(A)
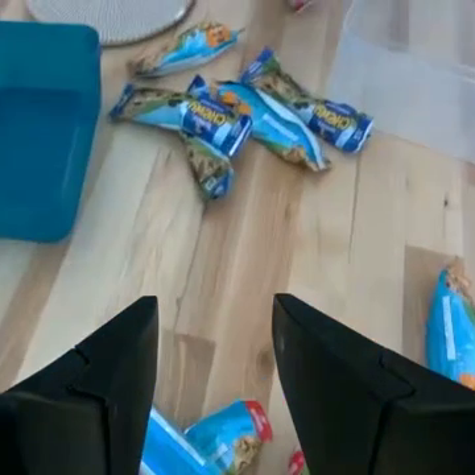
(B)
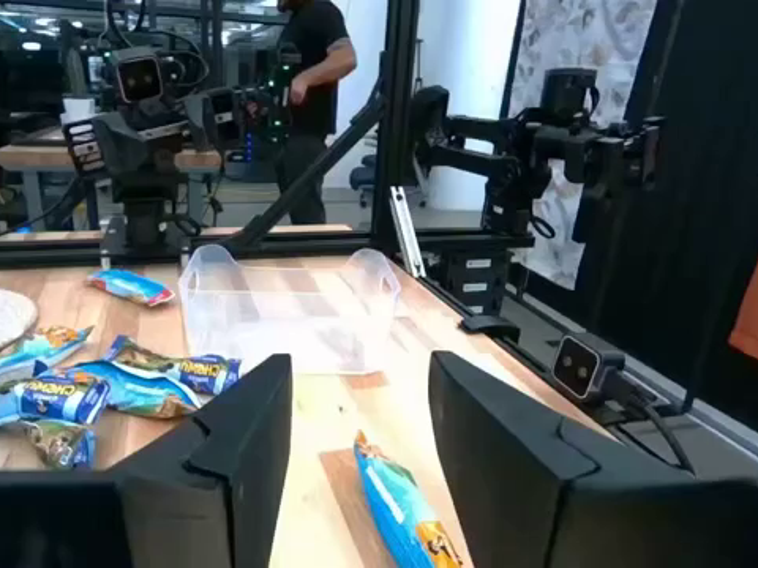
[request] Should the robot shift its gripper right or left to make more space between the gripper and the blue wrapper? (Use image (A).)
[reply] left
